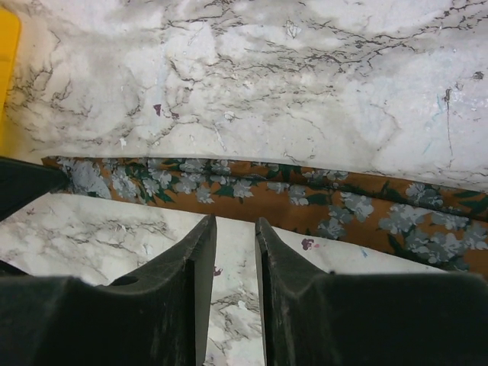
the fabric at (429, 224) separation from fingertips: 10.9 cm
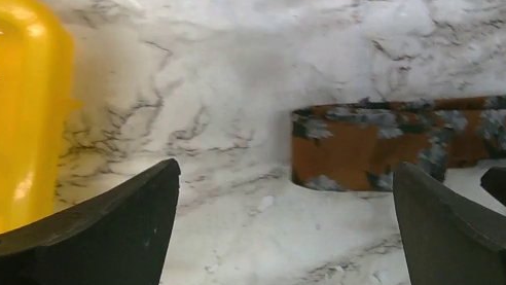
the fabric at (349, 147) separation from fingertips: 6.5 cm
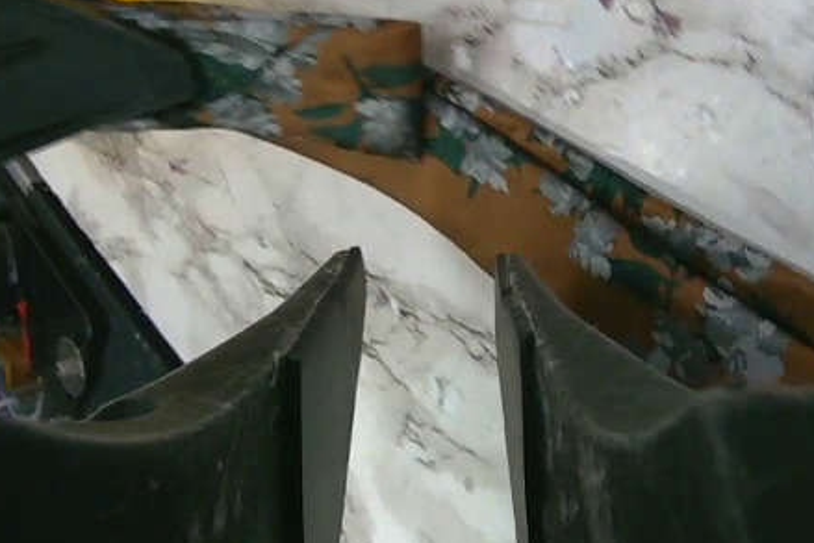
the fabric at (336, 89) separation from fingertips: 5.7 cm
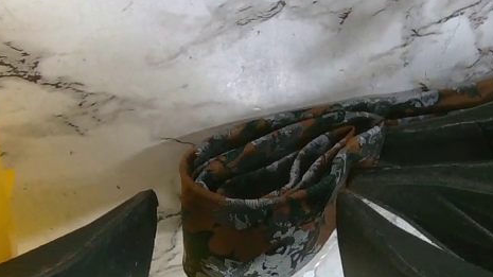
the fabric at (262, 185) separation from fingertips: 1.4 cm
